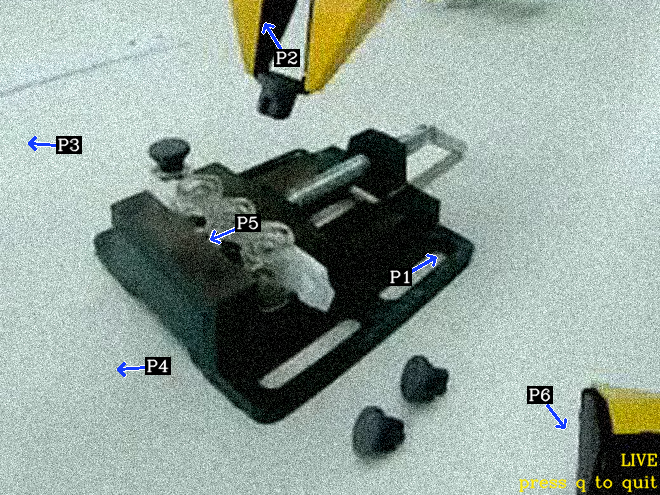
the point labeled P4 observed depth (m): 0.20
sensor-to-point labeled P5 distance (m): 0.21
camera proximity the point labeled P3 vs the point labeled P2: point labeled P2
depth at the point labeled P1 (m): 0.28
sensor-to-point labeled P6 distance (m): 0.20
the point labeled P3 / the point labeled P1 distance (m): 0.29
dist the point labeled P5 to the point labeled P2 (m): 0.08
